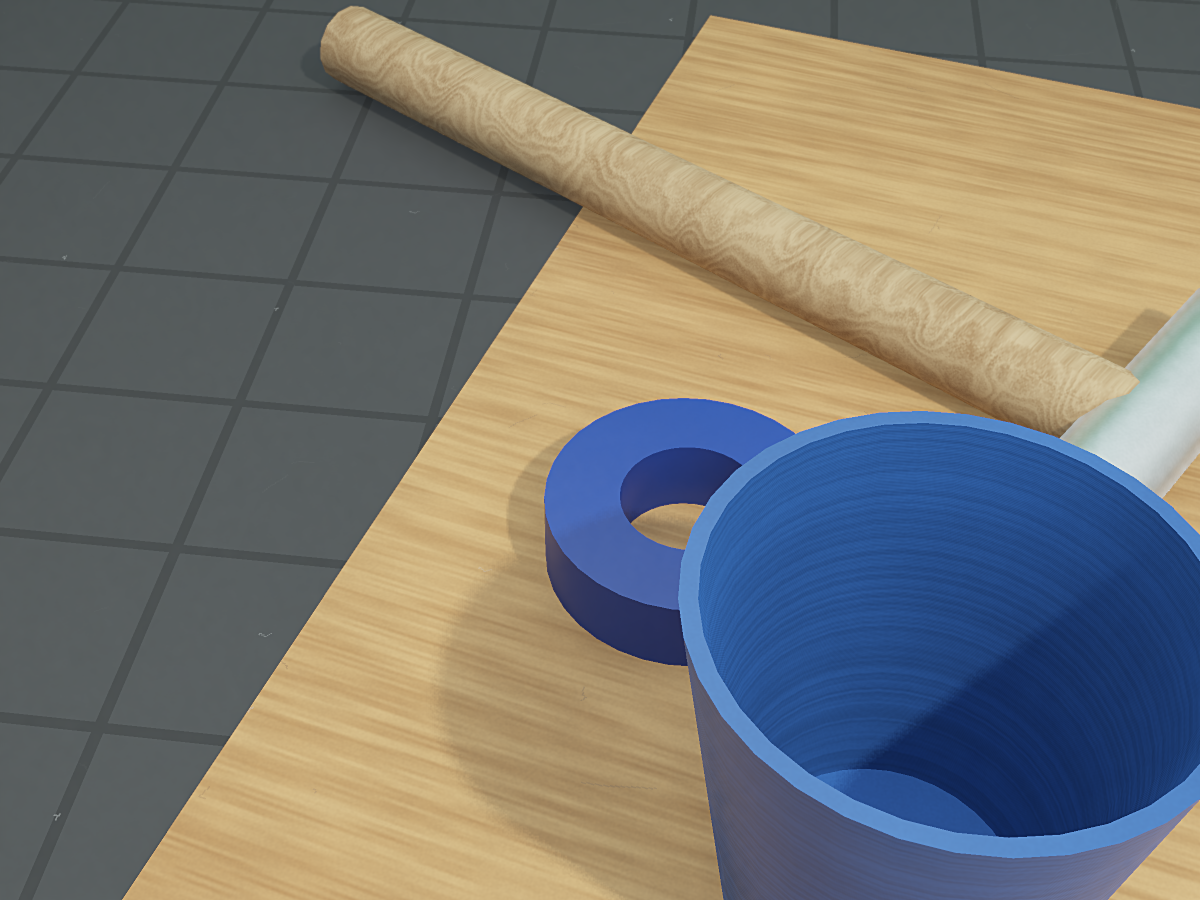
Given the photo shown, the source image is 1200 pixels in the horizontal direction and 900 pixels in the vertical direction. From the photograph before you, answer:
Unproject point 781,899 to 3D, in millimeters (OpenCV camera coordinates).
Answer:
(28, 70, 232)

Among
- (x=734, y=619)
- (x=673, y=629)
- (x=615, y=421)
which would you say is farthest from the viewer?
(x=615, y=421)

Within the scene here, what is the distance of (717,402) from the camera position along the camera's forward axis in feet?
1.169

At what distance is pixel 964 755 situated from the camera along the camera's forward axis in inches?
11.40

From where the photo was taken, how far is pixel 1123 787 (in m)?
0.246

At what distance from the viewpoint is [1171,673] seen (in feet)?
0.773

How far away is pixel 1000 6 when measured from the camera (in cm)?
53.8

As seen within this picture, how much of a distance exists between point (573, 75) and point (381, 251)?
11.3cm

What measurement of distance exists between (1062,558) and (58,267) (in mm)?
297

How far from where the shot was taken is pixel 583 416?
38.0 cm

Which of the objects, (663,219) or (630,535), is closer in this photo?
(630,535)

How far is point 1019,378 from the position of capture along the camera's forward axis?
361 mm

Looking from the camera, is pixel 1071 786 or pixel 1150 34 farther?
pixel 1150 34

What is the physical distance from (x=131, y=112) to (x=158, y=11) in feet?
0.220

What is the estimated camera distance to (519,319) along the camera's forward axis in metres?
0.408

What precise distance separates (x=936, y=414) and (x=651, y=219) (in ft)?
0.588

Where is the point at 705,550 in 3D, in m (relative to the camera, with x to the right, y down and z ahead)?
(0.016, 0.016, 0.230)
